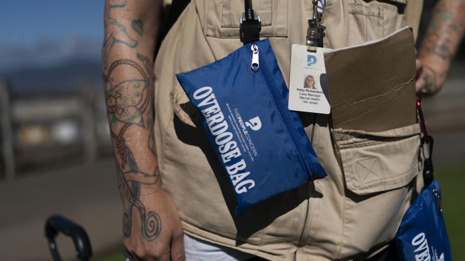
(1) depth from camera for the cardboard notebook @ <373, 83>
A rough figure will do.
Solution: 99 centimetres
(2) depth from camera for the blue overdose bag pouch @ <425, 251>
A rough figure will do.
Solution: 103 centimetres
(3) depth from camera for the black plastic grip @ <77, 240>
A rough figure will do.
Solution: 126 centimetres
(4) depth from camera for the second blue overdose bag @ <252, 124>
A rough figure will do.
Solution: 95 centimetres
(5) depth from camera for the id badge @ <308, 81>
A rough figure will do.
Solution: 96 centimetres
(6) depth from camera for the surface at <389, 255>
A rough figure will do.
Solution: 107 centimetres
